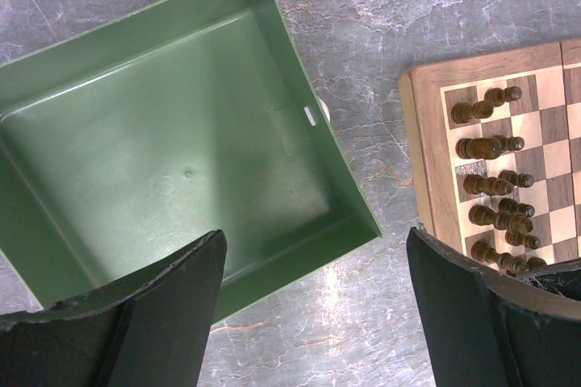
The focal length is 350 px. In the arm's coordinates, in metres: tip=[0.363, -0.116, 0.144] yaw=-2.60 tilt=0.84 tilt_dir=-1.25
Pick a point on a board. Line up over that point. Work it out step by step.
Board: at (567, 120)
Going straight down, the gripper lands at: (277, 207)
Gap right in the image ≈ 0.254 m
Gap up in the image ≈ 0.073 m
Image right, in the arm's axes = (cos(yaw), sin(yaw)) = (cos(-2.60), sin(-2.60)) = (-0.857, -0.516)
Image up, in the arm's axes = (-sin(yaw), cos(yaw)) = (0.516, -0.857)
Move = gap right · image right + gap up · image up = 0.254 · (-0.857, -0.516) + 0.073 · (0.516, -0.857) = (-0.180, -0.194) m
Target = tip + move = (0.363, -0.116) + (-0.180, -0.194) = (0.183, -0.310) m
Length of the move = √((-0.180)² + (-0.194)²) = 0.265 m
Lined up already (within 0.02 m)? 0.265 ≥ 0.02, so no
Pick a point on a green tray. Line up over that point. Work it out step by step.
Green tray: at (154, 140)
Going straight down, the gripper lands at: (277, 207)
Gap right in the image ≈ -0.089 m
Gap up in the image ≈ 0.050 m
Image right, in the arm's axes = (cos(yaw), sin(yaw)) = (cos(-2.60), sin(-2.60)) = (-0.857, -0.516)
Image up, in the arm's axes = (-sin(yaw), cos(yaw)) = (0.516, -0.857)
Move = gap right · image right + gap up · image up = -0.089 · (-0.857, -0.516) + 0.050 · (0.516, -0.857) = (0.102, 0.003) m
Target = tip + move = (0.363, -0.116) + (0.102, 0.003) = (0.465, -0.113) m
Length of the move = √(0.102² + 0.003²) = 0.102 m
Lined up already (within 0.02 m)? 0.102 ≥ 0.02, so no
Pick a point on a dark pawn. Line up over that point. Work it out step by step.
Dark pawn: at (491, 185)
Going straight down, the gripper lands at: (277, 207)
Gap right in the image ≈ 0.164 m
Gap up in the image ≈ 0.017 m
Image right, in the arm's axes = (cos(yaw), sin(yaw)) = (cos(-2.60), sin(-2.60)) = (-0.857, -0.516)
Image up, in the arm's axes = (-sin(yaw), cos(yaw)) = (0.516, -0.857)
Move = gap right · image right + gap up · image up = 0.164 · (-0.857, -0.516) + 0.017 · (0.516, -0.857) = (-0.132, -0.099) m
Target = tip + move = (0.363, -0.116) + (-0.132, -0.099) = (0.231, -0.215) m
Length of the move = √((-0.132)² + (-0.099)²) = 0.165 m
Lined up already (within 0.02 m)? 0.165 ≥ 0.02, so no
